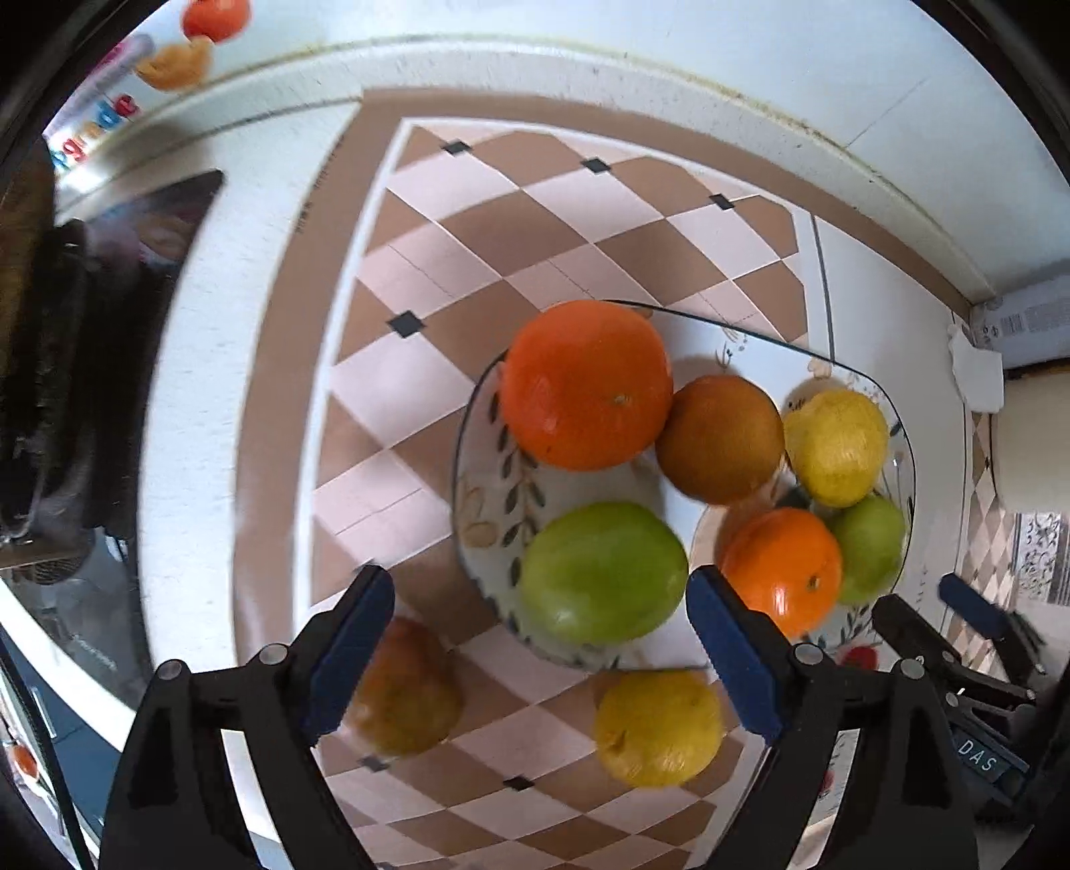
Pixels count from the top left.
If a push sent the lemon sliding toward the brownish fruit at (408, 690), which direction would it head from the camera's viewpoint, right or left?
left
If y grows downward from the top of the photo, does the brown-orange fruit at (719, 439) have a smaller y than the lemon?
yes
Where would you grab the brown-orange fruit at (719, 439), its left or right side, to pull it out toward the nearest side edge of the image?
right
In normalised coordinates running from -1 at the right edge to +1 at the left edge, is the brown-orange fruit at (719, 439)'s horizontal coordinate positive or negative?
negative
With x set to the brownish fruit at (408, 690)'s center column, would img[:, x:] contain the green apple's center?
yes
